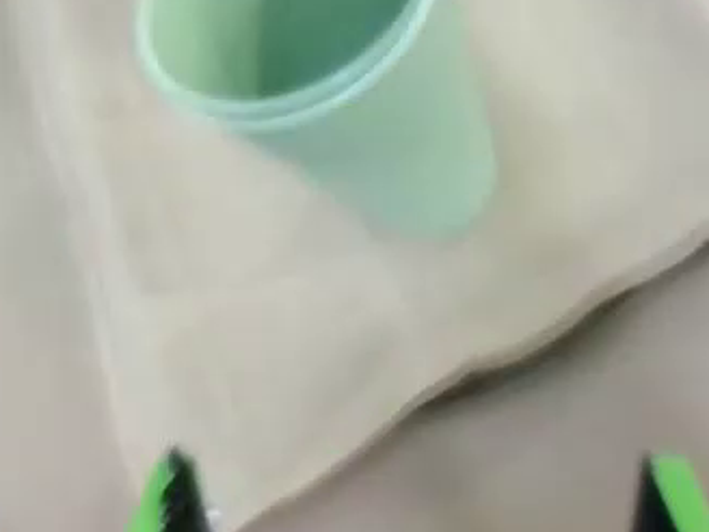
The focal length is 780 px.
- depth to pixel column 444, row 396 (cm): 32
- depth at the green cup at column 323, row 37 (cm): 26
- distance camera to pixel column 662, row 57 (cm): 30
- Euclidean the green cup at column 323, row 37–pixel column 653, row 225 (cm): 14
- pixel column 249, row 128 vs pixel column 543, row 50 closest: pixel column 249, row 128
